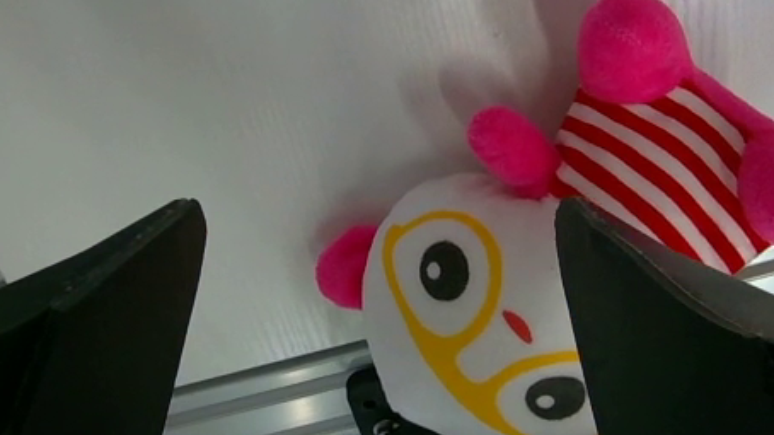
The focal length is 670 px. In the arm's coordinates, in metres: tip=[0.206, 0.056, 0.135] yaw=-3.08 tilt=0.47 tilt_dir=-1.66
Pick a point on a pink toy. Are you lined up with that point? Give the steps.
Pink toy: pixel (502, 318)
Spot straight below the gripper: (356, 57)
Gap right in the picture ≈ 0.045 m
Gap up in the picture ≈ -0.071 m
Picture right, in the arm's axes = (cos(yaw), sin(yaw)) = (cos(-3.08), sin(-3.08)) = (-0.998, -0.062)
Picture up, in the arm's axes = (-sin(yaw), cos(yaw)) = (0.062, -0.998)
Move = gap right × picture right + gap up × picture up = 0.045 × (-0.998, -0.062) + (-0.071) × (0.062, -0.998) = (-0.049, 0.068) m
Target = tip + move = (0.206, 0.056) + (-0.049, 0.068) = (0.157, 0.124) m
Distance to move = √((-0.049)² + 0.068²) = 0.084 m
Lined up (within 0.02 m)? 0.084 ≥ 0.02, so no
